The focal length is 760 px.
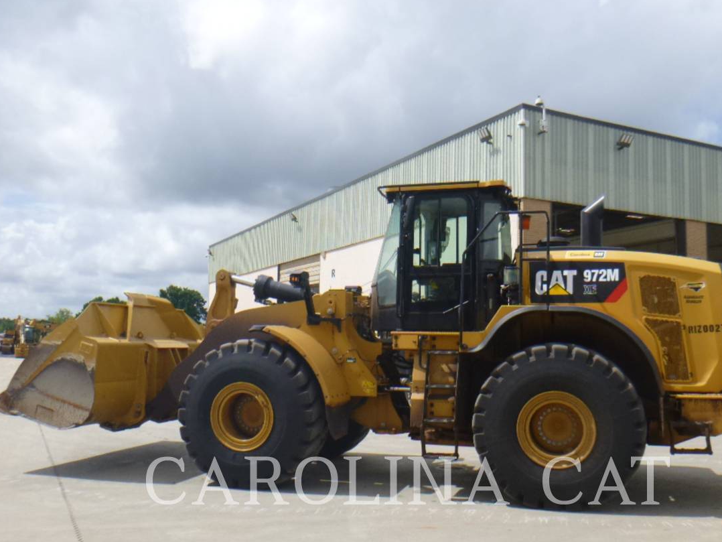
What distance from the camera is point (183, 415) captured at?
7346mm

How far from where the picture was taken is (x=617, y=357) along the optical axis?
21.9 ft

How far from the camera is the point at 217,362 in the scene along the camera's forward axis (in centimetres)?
737

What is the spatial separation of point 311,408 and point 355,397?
2.23 ft

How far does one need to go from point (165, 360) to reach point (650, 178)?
54.7 feet

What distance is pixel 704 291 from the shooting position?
6534 millimetres

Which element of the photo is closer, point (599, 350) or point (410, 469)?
point (599, 350)

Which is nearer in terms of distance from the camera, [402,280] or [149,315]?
[402,280]

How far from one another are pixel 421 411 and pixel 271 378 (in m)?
1.46

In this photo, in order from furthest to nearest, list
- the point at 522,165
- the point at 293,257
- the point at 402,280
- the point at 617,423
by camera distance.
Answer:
the point at 293,257, the point at 522,165, the point at 402,280, the point at 617,423

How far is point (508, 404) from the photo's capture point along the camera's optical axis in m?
6.31

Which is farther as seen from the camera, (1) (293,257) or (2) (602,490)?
(1) (293,257)

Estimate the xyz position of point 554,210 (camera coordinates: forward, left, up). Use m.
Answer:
(20.38, -5.23, 1.65)

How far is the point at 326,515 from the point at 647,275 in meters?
3.45

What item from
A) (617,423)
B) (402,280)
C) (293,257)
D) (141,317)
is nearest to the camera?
(617,423)

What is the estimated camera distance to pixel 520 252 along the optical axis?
6877 mm

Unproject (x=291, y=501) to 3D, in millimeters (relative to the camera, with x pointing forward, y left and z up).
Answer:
(6707, 621, -2049)

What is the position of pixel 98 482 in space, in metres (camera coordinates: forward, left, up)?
(7.61, 2.62, -2.12)

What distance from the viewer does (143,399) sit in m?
8.24

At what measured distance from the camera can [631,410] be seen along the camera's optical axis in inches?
237

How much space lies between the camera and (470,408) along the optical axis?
22.3ft

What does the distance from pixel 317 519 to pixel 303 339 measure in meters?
1.91

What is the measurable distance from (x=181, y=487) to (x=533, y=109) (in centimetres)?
1459
